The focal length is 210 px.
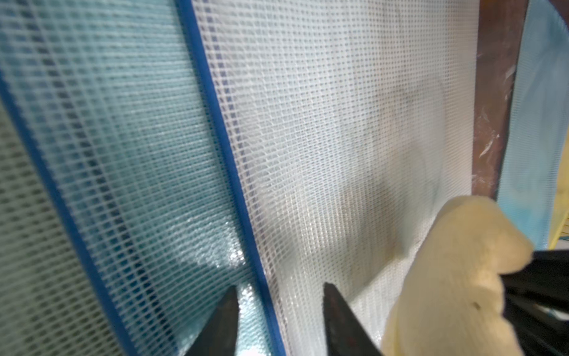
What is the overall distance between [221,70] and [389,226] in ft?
0.47

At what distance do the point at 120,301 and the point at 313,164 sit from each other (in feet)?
0.32

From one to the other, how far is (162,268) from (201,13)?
0.304 feet

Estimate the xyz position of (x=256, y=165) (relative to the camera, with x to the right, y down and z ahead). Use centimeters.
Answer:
(-1.3, -0.5, 9.4)

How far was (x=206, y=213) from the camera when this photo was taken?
0.287 feet

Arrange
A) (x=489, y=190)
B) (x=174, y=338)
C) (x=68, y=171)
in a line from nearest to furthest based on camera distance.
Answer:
(x=68, y=171)
(x=174, y=338)
(x=489, y=190)

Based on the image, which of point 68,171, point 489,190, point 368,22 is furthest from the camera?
point 489,190

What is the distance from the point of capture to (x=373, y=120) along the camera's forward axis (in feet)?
0.42

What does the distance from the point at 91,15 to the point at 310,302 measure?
0.494ft

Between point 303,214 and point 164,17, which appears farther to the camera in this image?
point 303,214

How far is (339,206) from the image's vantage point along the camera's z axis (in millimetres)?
125

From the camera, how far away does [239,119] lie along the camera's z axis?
0.09 metres

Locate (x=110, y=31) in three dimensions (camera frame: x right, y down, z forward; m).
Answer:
(-0.054, -0.043, 0.063)

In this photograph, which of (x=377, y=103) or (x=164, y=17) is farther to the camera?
(x=377, y=103)

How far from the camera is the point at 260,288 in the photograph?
0.347 ft

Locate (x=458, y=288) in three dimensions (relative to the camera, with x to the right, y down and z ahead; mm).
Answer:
(84, 50, 102)

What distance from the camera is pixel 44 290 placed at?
0.215ft

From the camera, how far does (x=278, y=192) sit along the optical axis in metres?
0.10

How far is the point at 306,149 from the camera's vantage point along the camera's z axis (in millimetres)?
105

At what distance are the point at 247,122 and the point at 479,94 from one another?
0.778 ft

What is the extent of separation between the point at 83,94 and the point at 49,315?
0.225 ft

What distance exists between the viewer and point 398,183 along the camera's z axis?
0.15 metres

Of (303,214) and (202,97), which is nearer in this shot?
(202,97)
